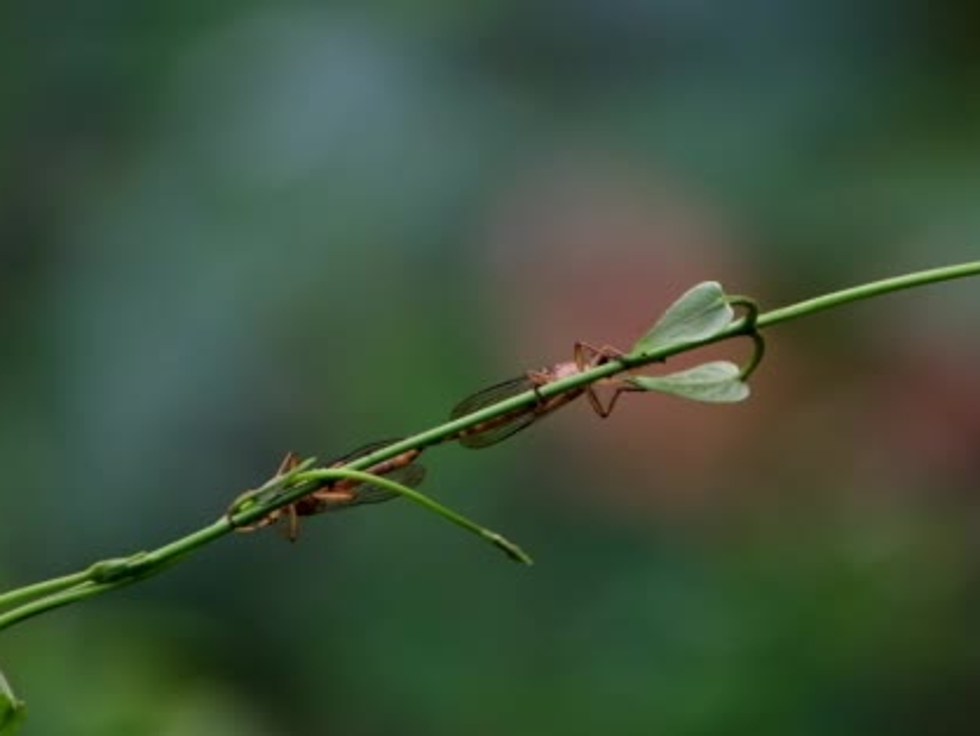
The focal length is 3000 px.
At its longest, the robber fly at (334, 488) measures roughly 1.6 cm.
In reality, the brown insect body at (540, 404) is 0.4 cm wide.
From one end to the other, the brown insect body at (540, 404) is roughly 1.5 cm.
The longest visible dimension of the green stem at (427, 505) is 1.9 cm.
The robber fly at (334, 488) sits 25.4 cm from the camera.
